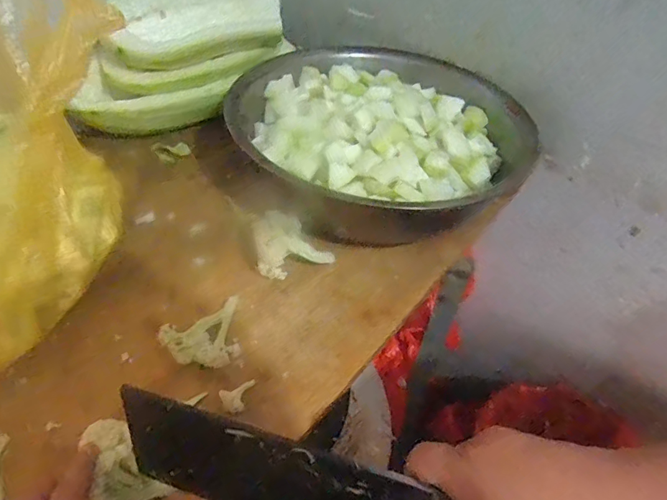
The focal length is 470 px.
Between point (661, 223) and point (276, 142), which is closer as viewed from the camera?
point (276, 142)

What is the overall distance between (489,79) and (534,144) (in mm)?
117

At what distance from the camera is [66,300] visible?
435 mm

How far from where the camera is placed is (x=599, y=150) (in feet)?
2.079

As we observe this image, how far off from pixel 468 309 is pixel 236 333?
61.9 centimetres

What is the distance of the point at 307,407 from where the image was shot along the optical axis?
42.3 cm

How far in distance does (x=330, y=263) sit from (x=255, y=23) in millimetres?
391

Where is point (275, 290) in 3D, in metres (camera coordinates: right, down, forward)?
(-0.065, 0.045, 0.518)

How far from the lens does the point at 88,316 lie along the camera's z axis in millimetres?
473

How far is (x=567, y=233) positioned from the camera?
2.429 ft

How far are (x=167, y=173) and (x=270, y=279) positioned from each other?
9.56 inches

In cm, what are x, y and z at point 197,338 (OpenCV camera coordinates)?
(-12.7, 8.3, 43.4)

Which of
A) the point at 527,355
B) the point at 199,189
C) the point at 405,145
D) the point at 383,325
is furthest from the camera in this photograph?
the point at 527,355

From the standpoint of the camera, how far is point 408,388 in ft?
2.346

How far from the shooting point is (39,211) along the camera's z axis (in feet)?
1.375

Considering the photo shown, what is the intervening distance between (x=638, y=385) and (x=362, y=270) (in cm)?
60.8

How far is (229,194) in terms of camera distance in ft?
2.006

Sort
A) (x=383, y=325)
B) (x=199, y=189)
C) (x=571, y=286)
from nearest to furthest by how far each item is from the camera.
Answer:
1. (x=383, y=325)
2. (x=199, y=189)
3. (x=571, y=286)

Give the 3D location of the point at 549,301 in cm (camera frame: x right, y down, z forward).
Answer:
(39.2, 9.4, 84.6)

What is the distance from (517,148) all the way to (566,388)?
1.618 feet

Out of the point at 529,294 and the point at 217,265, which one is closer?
the point at 217,265

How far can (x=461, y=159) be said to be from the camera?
0.572 meters

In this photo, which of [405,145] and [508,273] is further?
[508,273]
